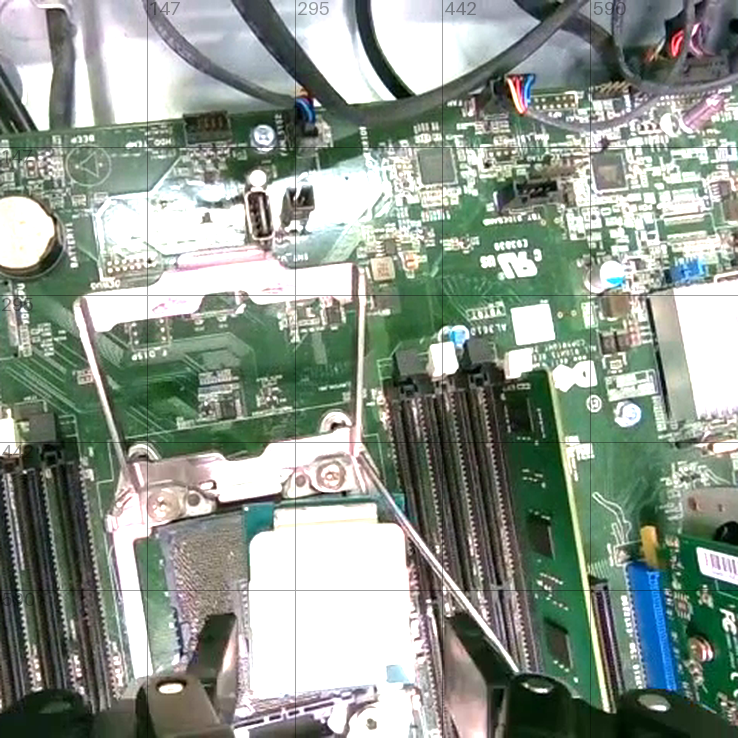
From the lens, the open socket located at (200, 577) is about 16.7 centimeters away.
